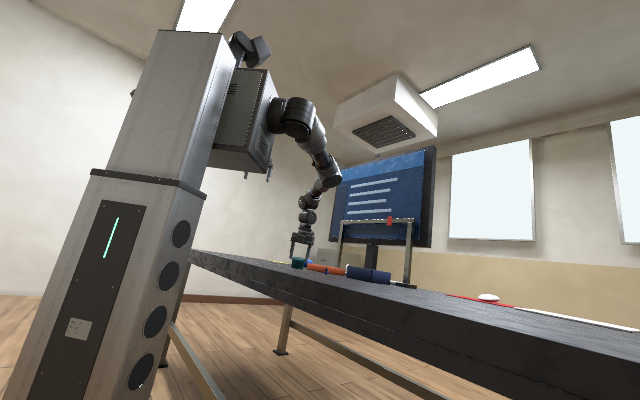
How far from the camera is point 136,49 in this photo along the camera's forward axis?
3.233 meters

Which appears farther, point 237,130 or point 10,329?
point 10,329

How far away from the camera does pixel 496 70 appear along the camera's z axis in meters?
2.636

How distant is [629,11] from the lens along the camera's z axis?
195.3 centimetres

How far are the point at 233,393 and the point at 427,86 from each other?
340.7cm

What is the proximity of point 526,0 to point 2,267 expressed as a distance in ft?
17.135

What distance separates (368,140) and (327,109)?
780 millimetres

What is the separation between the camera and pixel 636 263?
2.466m

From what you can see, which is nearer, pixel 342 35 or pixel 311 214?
pixel 311 214

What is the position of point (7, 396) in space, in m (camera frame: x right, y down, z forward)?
(-0.558, 0.351, 0.458)

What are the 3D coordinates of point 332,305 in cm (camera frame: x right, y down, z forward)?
(2.8, 24.0, 58.4)

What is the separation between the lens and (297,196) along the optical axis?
15.722ft

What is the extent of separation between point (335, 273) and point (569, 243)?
3.100 m

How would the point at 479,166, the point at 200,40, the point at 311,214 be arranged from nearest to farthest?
the point at 200,40
the point at 311,214
the point at 479,166

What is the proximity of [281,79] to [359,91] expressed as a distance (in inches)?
40.40

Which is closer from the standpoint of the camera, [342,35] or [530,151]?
[342,35]

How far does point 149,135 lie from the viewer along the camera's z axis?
58.8 centimetres

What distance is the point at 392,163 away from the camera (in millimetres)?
1504

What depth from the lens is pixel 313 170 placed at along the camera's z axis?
16.699 feet

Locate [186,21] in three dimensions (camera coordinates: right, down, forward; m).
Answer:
(-1.389, -1.857, 2.668)

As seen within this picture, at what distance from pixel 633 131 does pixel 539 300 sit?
1.984m

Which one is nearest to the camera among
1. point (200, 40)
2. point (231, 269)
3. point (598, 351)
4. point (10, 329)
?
point (598, 351)

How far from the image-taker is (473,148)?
3866mm
